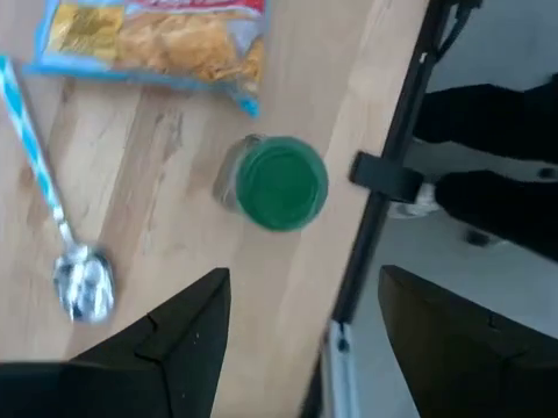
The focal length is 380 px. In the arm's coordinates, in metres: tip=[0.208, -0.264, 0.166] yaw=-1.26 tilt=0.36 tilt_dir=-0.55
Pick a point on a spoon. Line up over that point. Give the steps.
Spoon: at (81, 276)
Spot straight below the gripper: (217, 212)
Error right in the image ≈ -0.091 m
Error up in the image ≈ -0.037 m
Image right, in the arm's axes = (cos(yaw), sin(yaw)) = (cos(-1.26), sin(-1.26)) = (0.306, -0.952)
Image up, in the arm's axes = (-sin(yaw), cos(yaw)) = (0.952, 0.306)
Move = error right × image right + error up × image up = -0.091 × (0.306, -0.952) + (-0.037) × (0.952, 0.306) = (-0.063, 0.075) m
Goal = tip + move = (0.208, -0.264) + (-0.063, 0.075) = (0.145, -0.189) m
Distance to move = √((-0.063)² + 0.075²) = 0.098 m
Lined up before the move (within 0.02 m)? 0.098 ≥ 0.02, so no
